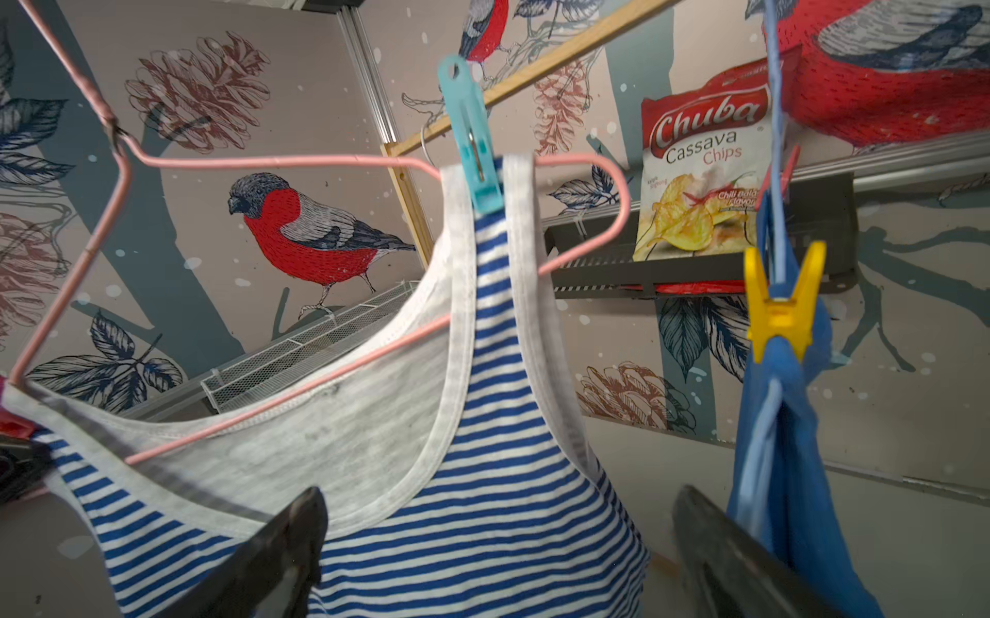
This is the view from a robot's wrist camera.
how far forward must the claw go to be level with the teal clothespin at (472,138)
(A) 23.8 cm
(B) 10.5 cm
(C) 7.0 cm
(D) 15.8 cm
B

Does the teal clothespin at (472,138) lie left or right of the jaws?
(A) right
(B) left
B

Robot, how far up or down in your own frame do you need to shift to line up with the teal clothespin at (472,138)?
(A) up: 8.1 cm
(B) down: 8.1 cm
A

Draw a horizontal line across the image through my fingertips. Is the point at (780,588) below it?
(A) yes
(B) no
A

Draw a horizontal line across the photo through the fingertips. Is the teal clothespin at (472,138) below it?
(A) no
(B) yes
A

